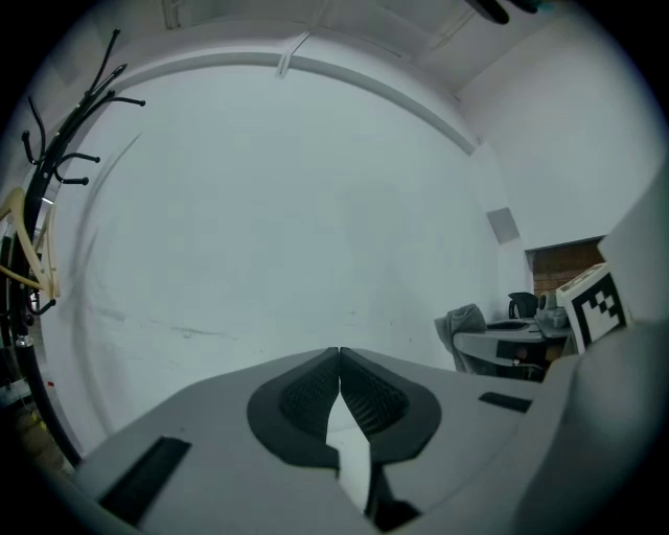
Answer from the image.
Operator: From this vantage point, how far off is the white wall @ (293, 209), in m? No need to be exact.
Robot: 0.36 meters
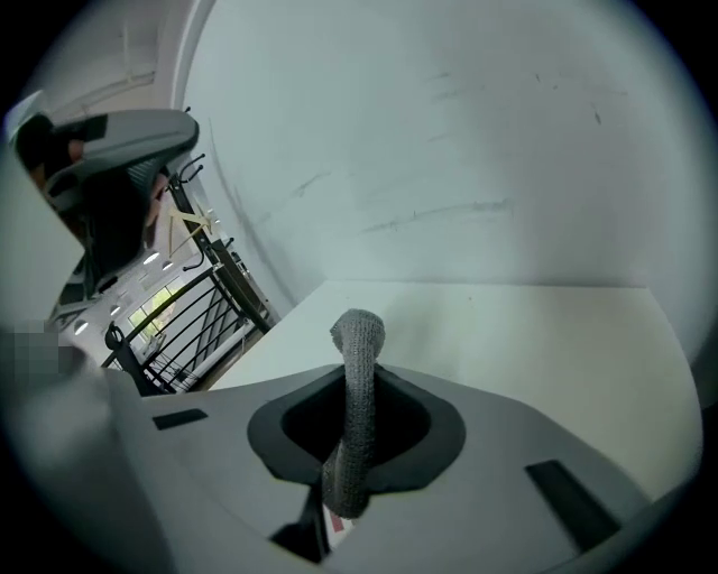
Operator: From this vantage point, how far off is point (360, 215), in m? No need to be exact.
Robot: 0.34 meters
